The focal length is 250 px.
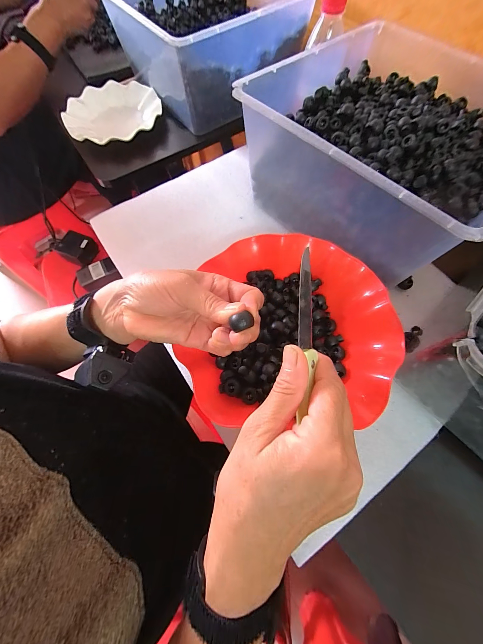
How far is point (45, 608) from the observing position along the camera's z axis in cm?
15.1

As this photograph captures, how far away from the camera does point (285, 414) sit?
0.16m

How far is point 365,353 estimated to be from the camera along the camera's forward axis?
0.891 feet

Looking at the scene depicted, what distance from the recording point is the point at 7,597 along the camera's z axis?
14.1 cm

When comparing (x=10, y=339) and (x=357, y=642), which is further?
(x=357, y=642)

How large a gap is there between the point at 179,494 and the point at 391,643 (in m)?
0.83

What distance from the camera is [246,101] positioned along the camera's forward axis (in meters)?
0.28

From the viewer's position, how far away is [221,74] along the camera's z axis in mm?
432

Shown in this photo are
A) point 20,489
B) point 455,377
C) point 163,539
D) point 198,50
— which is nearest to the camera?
point 20,489

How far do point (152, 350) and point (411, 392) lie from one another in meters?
0.48

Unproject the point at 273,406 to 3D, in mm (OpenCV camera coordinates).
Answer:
(20, 53, 157)

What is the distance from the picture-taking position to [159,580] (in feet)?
0.98

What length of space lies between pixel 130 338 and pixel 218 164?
0.38 metres

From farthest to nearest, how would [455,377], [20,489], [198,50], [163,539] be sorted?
[198,50], [163,539], [455,377], [20,489]

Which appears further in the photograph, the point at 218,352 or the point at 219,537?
the point at 218,352

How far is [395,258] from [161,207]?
1.138 feet

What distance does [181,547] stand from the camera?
0.32 m

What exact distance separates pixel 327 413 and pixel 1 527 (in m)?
0.21

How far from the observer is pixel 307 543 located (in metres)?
0.24

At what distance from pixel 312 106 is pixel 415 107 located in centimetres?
13.0

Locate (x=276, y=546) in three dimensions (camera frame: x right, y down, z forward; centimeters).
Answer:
(1.9, 12.5, 14.1)

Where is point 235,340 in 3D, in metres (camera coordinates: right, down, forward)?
(-0.004, 0.014, 0.183)

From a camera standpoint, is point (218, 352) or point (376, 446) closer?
point (218, 352)
